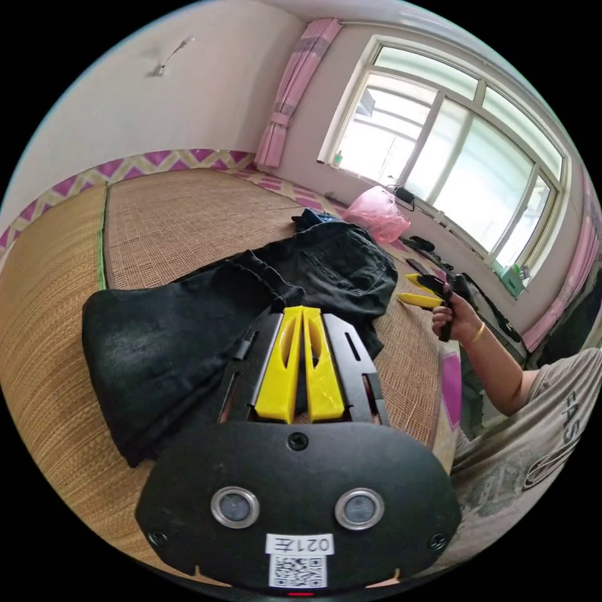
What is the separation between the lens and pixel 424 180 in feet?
3.764

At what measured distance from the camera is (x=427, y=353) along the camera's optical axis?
1.406ft

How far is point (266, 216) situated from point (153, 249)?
48.2cm

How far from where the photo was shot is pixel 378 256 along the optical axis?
20.98 inches

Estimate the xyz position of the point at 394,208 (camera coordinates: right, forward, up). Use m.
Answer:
(0.589, 0.945, 0.622)

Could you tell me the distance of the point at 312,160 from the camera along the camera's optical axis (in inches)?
57.73

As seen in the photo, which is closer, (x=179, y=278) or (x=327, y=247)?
(x=179, y=278)

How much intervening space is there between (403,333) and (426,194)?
62.66 inches

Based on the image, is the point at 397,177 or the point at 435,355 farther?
the point at 397,177

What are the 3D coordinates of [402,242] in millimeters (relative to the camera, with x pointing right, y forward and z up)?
(796, 1217, 495)

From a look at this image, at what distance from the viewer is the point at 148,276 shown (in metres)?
0.303

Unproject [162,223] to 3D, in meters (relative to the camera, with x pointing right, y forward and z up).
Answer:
(-0.489, 0.459, 0.285)

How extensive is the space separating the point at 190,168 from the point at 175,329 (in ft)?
6.334

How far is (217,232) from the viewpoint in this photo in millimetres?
508

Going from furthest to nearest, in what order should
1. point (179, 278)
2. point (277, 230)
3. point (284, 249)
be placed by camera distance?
1. point (277, 230)
2. point (284, 249)
3. point (179, 278)

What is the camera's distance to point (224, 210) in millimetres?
650

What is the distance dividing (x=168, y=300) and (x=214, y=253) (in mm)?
206

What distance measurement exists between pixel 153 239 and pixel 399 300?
2.697 feet

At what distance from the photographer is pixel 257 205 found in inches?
30.88

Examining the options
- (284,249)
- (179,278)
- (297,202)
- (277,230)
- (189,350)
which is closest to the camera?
(189,350)

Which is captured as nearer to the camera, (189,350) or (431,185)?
(189,350)

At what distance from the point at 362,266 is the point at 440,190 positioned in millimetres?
1558

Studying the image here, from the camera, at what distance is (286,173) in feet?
5.433
